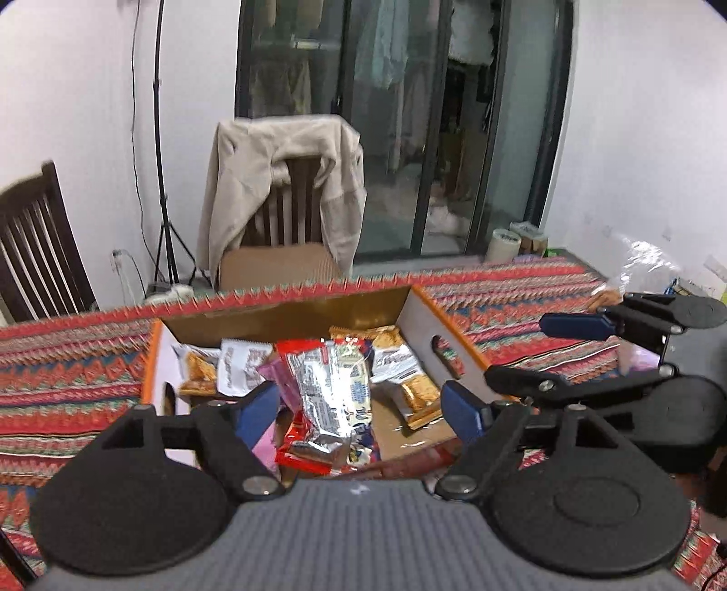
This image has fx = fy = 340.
What's the z-distance of the point at (183,156) from the camera (centimetres)?
=> 130.6cm
what is distance of the point at (196,122) to the camera
(in centimetres)
=> 126.5cm
Depth estimate for the point at (386,279), please. (in centimetres)
=> 57.2cm
Depth order question: does the point at (524,87) come after the point at (258,370) going away from the camera?
=> yes
I'm trying to figure out how much farther back the point at (126,202) is than the point at (361,432). Any idea (centimetres)?
=> 87.2cm
